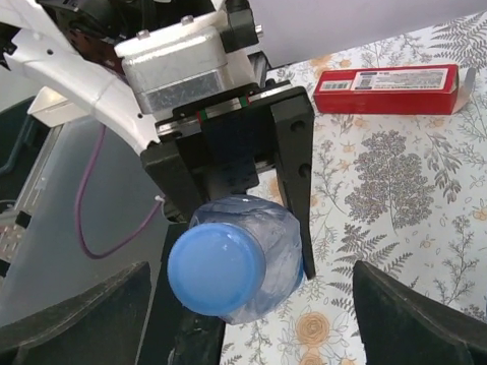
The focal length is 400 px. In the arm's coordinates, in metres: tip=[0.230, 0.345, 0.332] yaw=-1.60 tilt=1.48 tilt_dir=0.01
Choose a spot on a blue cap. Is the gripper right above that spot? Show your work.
Blue cap: pixel (217, 260)
Going straight down, the gripper lands at: (250, 270)
Gap right in the picture ≈ -0.005 m
Gap up in the picture ≈ -0.003 m
Picture right, in the arm's axes = (cos(yaw), sin(yaw)) = (cos(-1.60), sin(-1.60)) = (-0.029, -1.000)
Picture up, in the arm's axes = (-sin(yaw), cos(yaw)) = (1.000, -0.029)
Move = gap right × picture right + gap up × picture up = -0.005 × (-0.029, -1.000) + (-0.003) × (1.000, -0.029) = (-0.003, 0.005) m
New position = tip + move = (0.230, 0.345) + (-0.003, 0.005) = (0.227, 0.350) m
Length of the move = √((-0.003)² + 0.005²) = 0.006 m
Lined up (within 0.02 m)? 0.006 < 0.02, so yes
